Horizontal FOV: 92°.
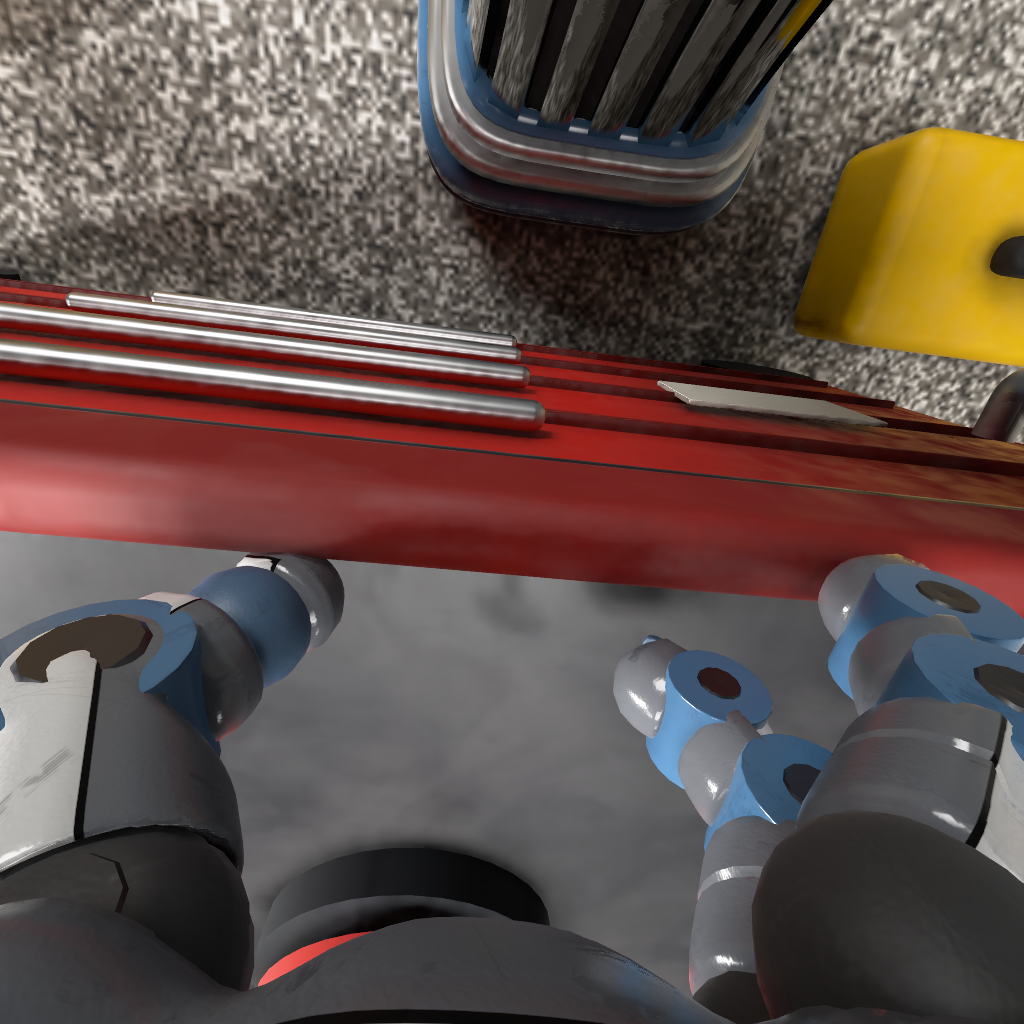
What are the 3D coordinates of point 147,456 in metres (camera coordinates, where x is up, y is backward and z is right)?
(0.011, -0.094, -0.070)

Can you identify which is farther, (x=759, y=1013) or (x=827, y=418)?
(x=827, y=418)

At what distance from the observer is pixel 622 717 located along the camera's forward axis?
16.1 centimetres

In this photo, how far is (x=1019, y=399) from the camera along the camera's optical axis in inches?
12.85

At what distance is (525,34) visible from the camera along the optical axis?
44.1 centimetres

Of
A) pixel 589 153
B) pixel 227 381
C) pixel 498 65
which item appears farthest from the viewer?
pixel 589 153

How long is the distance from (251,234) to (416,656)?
0.93m

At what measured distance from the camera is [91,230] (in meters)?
0.80

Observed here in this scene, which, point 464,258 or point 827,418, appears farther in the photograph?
point 464,258

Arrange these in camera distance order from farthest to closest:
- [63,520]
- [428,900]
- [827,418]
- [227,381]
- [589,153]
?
[589,153] > [827,418] > [227,381] > [428,900] > [63,520]

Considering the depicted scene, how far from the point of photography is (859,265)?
0.73 metres

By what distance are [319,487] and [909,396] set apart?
1.22 metres

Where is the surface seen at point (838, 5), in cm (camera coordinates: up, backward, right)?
(74.2, -71.7, 47.8)

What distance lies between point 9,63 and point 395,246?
1.919 feet

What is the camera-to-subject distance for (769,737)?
9.0 centimetres

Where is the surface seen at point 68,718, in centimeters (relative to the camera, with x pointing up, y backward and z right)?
(-2.4, -5.7, -5.2)

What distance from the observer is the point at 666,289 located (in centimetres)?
87.0

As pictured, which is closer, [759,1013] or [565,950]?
[565,950]

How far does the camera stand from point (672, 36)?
0.44 metres

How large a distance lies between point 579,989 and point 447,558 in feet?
0.25

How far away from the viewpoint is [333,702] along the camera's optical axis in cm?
15.4

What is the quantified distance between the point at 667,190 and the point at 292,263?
1.998 feet

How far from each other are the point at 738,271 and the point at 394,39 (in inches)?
25.48
